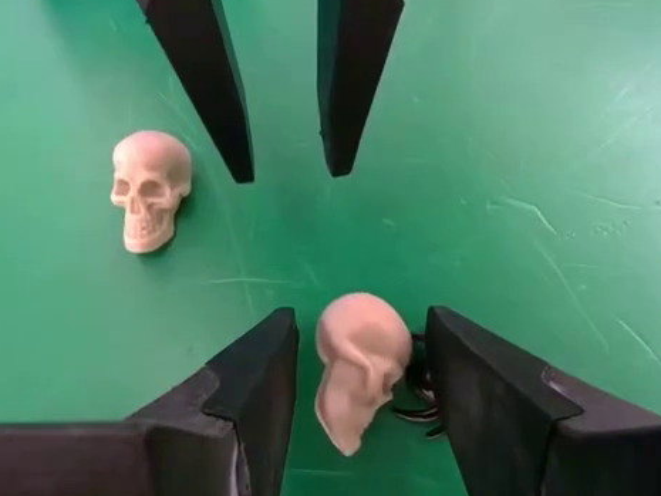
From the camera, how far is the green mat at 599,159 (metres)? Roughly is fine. Looks like 0.13 m.
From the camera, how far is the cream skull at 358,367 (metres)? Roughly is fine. Looks like 0.10 m.
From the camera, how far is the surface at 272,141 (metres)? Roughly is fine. Looks like 0.14 m.
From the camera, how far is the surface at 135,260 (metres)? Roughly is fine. Looks like 0.13 m.
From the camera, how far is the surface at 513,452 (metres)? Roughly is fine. Looks like 0.07 m.
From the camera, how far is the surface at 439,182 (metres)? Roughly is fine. Looks like 0.13 m.
